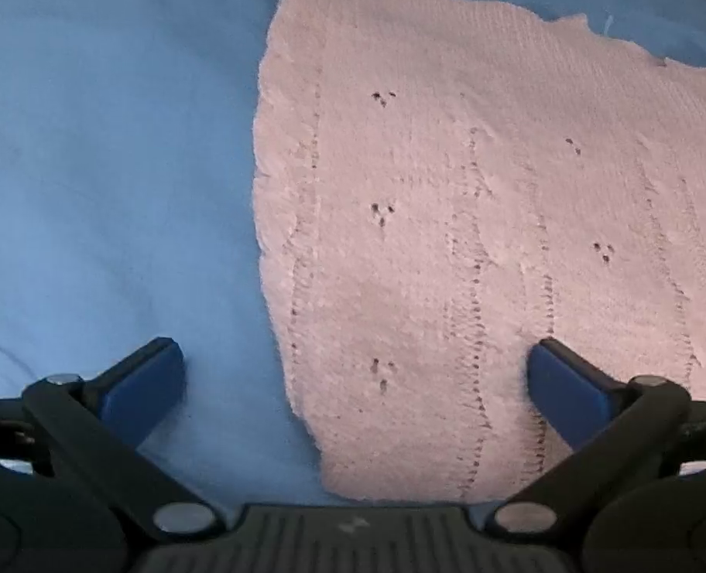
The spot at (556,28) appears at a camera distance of 0.26 m.
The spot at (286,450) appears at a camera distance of 0.16 m.
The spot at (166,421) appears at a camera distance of 0.16 m.
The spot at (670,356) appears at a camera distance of 0.15 m.
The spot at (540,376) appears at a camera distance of 0.14 m.
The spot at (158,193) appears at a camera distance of 0.19 m.
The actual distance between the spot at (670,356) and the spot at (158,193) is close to 0.18 m.
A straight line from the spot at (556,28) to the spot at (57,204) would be 0.24 m long.
